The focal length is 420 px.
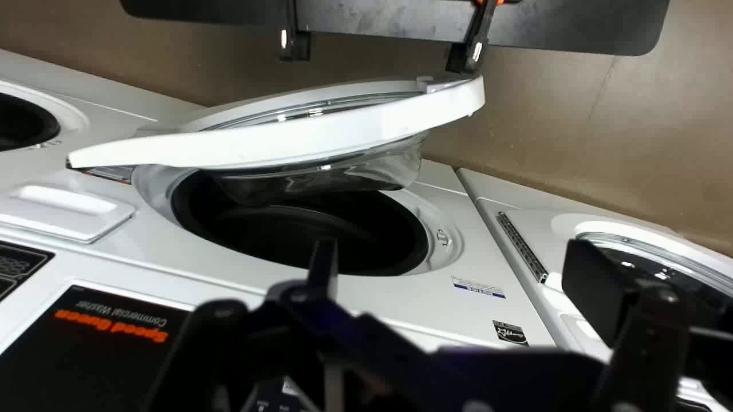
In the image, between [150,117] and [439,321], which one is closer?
[439,321]

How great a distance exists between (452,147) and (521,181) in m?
0.254

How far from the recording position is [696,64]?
1178 millimetres

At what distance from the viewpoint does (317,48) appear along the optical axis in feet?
3.817

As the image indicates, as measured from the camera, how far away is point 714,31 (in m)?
1.144

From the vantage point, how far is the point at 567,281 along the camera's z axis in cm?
16.1

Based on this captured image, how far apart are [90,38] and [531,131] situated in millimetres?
1288

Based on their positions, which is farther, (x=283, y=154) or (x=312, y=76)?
(x=312, y=76)

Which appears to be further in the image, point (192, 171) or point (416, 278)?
point (192, 171)

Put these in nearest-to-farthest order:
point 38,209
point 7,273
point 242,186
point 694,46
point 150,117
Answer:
1. point 7,273
2. point 38,209
3. point 242,186
4. point 150,117
5. point 694,46

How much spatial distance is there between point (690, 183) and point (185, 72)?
1554 mm

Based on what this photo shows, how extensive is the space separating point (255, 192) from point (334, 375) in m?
0.587

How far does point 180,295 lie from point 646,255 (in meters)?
0.979

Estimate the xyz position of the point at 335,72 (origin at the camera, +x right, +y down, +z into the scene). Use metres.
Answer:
(-0.097, -0.382, 1.185)

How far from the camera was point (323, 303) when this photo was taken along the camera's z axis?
0.114 metres

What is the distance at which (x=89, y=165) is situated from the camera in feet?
1.815

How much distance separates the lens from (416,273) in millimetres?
603

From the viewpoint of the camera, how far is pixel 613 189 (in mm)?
1333

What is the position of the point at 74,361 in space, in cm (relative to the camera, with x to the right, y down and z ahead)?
(-22.2, 11.6, 31.6)

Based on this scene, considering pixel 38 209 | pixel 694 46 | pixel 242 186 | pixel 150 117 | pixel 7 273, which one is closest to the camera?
pixel 7 273

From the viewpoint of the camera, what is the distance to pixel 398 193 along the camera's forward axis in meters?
0.878

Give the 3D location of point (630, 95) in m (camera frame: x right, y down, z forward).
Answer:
(0.756, -0.325, 1.221)

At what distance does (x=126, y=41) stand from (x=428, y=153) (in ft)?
2.992
